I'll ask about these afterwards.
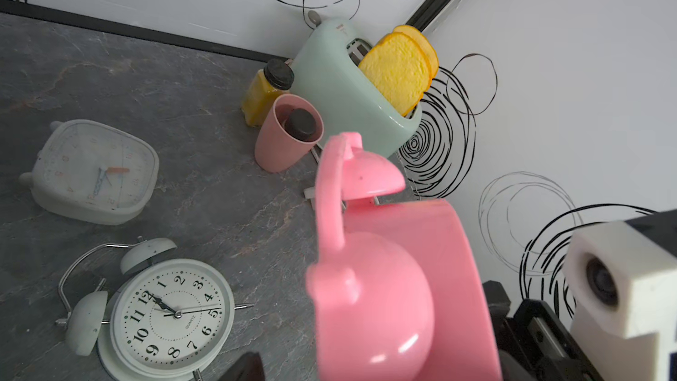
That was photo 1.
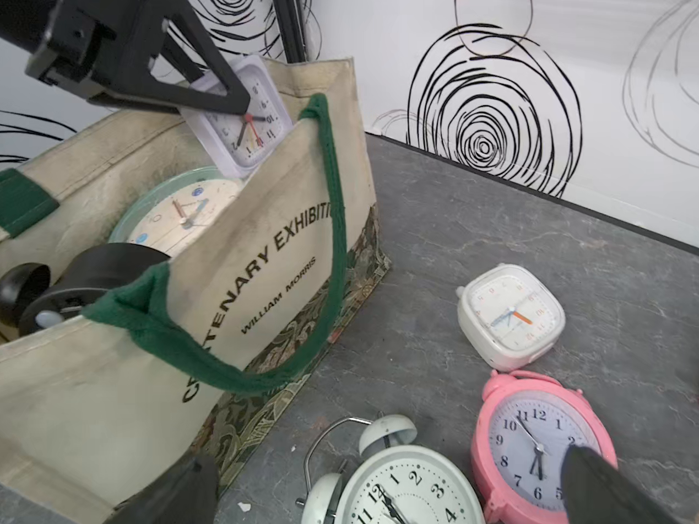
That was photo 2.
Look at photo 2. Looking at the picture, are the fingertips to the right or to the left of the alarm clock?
Left
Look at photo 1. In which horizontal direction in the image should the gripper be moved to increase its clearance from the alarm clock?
Right
